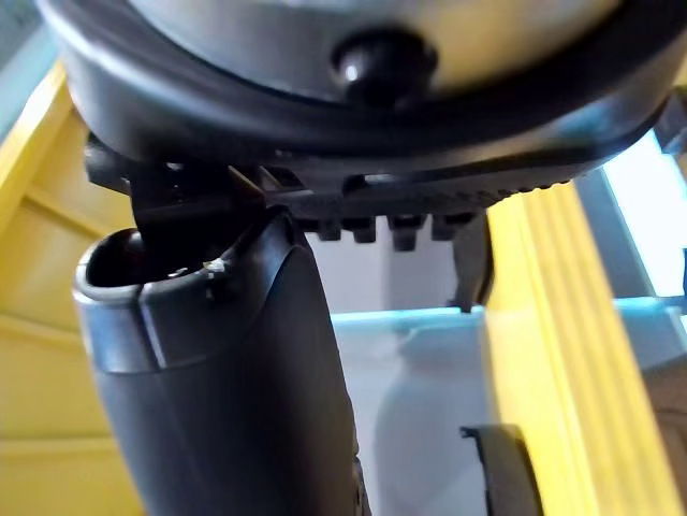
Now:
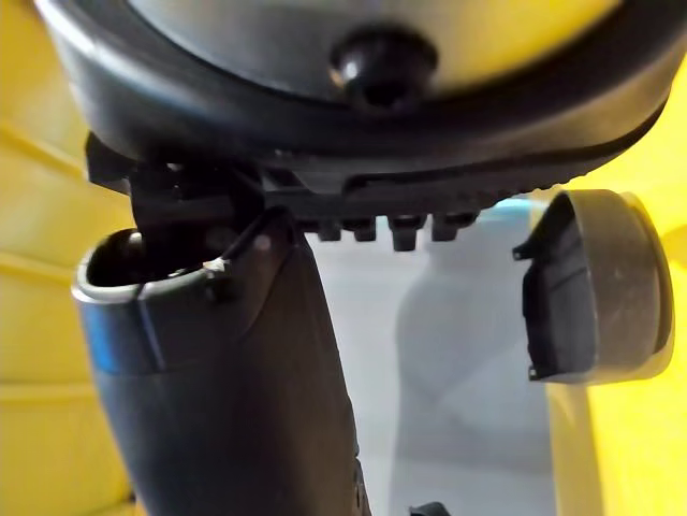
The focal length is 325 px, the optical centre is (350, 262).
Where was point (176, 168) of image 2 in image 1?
on the gripper
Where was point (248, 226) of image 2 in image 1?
on the gripper
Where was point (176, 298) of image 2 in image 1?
on the gripper
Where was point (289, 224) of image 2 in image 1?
on the gripper
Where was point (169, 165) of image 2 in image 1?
on the gripper
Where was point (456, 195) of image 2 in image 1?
on the gripper
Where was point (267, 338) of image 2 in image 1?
on the gripper
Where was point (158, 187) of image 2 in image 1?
on the gripper
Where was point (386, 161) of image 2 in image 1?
on the gripper
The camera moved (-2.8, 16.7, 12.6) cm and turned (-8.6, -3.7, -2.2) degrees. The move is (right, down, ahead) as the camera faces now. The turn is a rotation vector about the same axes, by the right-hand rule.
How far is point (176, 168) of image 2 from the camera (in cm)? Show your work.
Match in image 1: it moves with the camera, so can't triangulate
Depth ≈ 6.5 cm
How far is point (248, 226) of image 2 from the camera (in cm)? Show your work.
Match in image 1: it moves with the camera, so can't triangulate
Depth ≈ 6.7 cm
